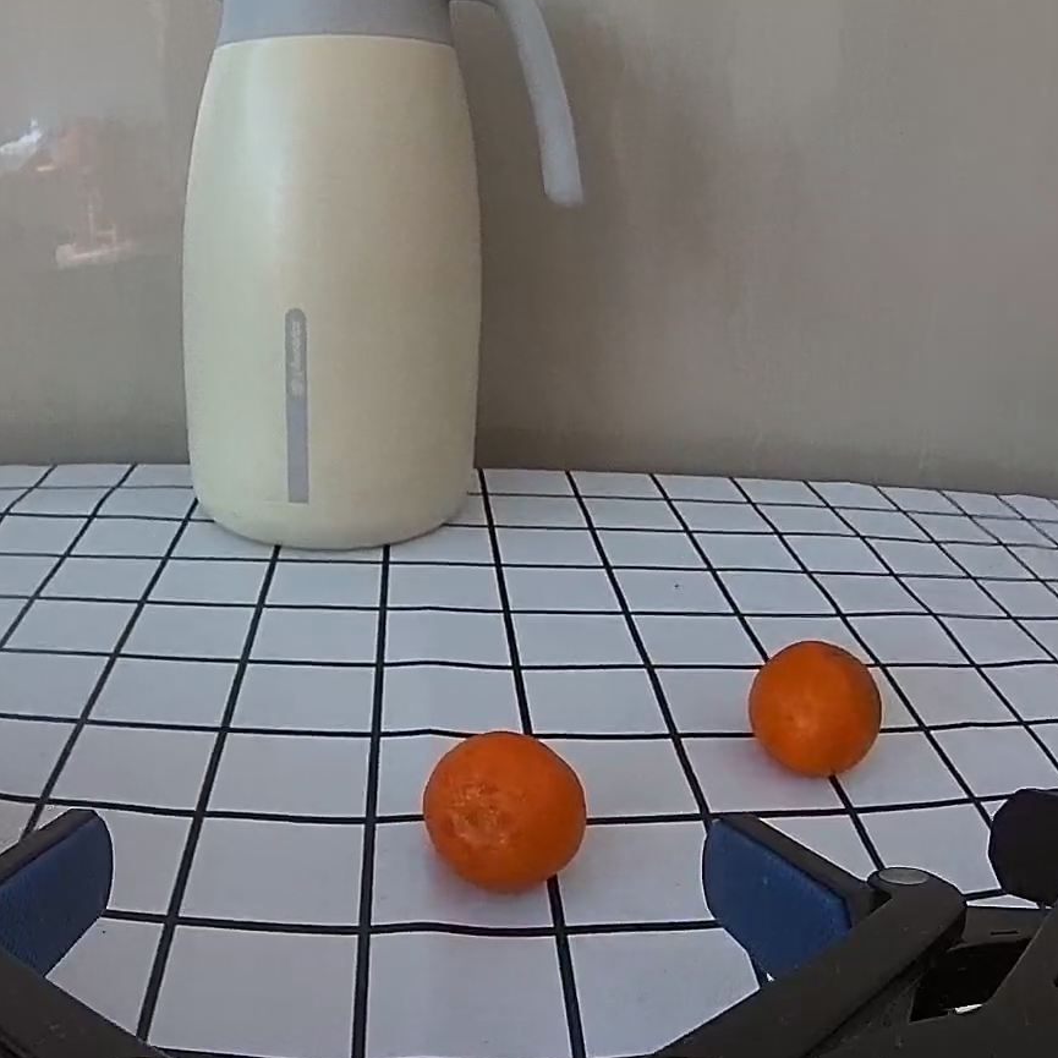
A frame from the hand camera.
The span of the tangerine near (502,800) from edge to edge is 3.9 centimetres.
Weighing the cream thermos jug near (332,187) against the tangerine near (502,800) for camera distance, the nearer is the tangerine.
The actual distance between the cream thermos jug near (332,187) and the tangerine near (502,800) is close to 24.0 centimetres.
